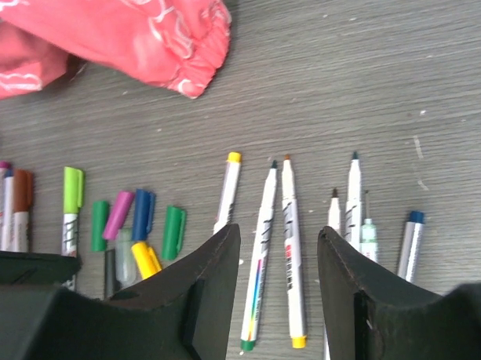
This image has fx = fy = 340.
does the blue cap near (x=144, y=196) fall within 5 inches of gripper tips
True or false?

False

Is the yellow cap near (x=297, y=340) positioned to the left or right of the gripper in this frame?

Right

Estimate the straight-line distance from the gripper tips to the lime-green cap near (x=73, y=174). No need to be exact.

Roughly 9 inches

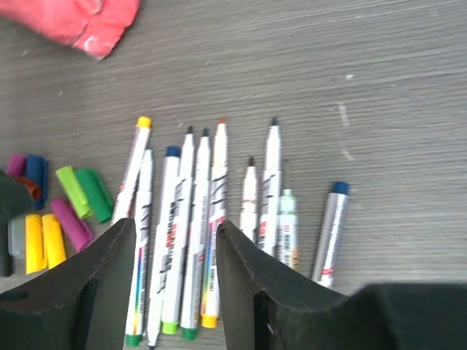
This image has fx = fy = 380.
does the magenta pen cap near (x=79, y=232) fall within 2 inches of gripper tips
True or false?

False

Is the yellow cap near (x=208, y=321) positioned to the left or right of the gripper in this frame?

Right

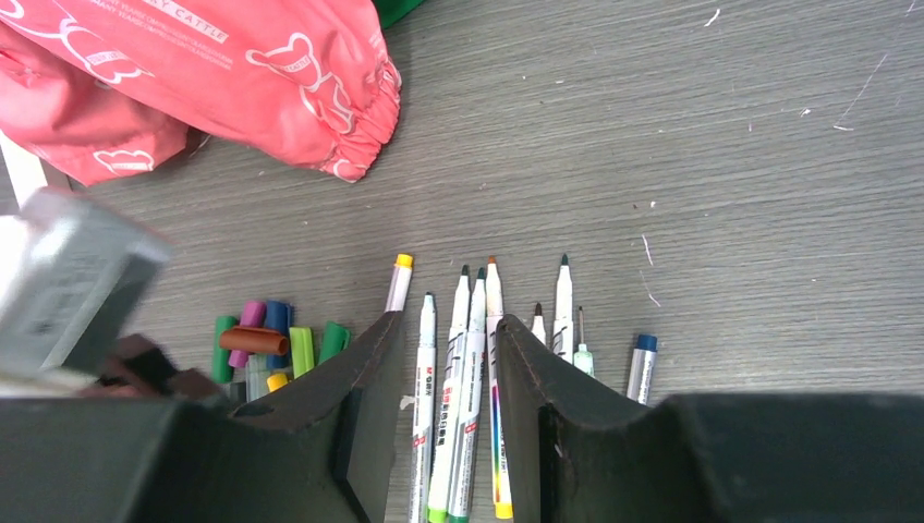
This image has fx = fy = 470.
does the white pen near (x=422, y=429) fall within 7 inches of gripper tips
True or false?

True

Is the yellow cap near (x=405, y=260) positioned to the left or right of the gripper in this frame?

Left

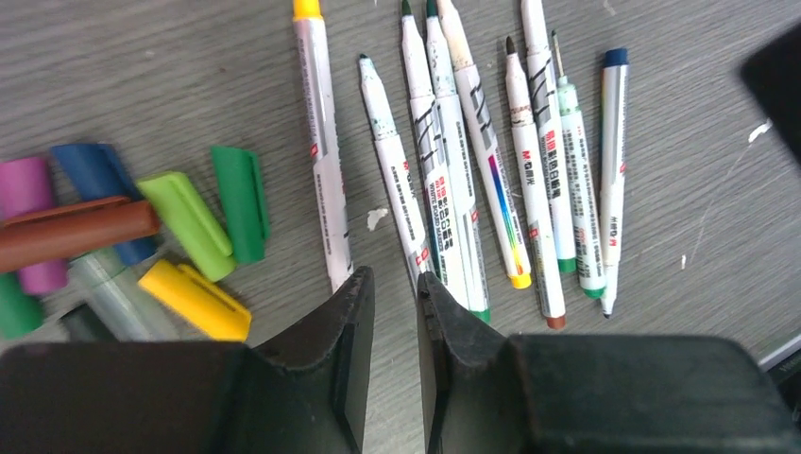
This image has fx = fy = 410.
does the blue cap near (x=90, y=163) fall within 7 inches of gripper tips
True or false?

True

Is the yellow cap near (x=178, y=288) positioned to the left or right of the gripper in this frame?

Left

